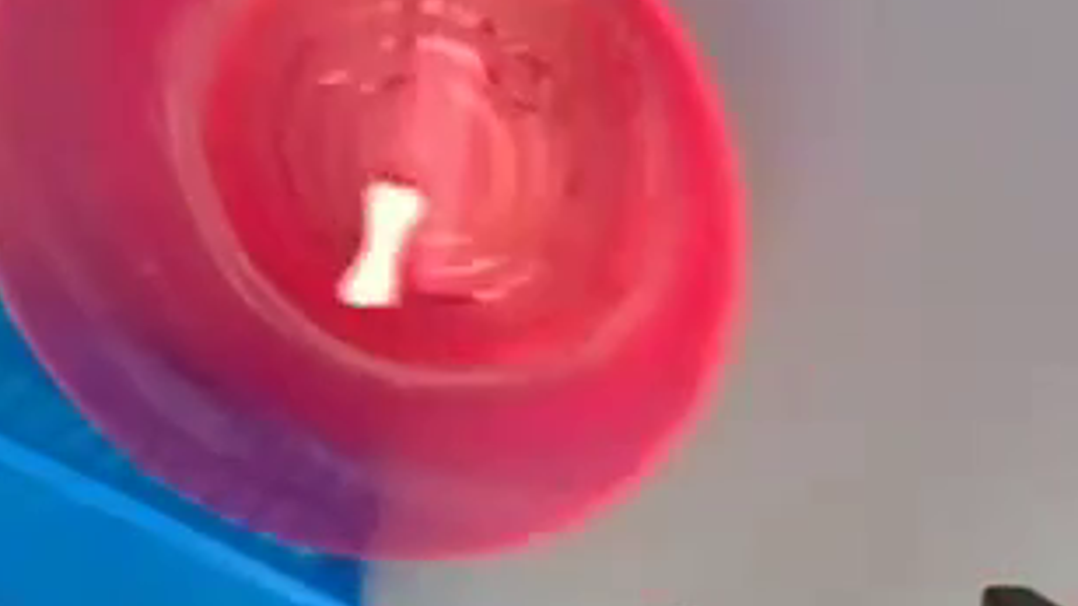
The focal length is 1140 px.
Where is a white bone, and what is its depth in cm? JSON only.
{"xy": [397, 208], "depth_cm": 20.8}
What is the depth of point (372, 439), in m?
0.224
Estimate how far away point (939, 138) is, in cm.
20.5
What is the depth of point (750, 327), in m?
0.224
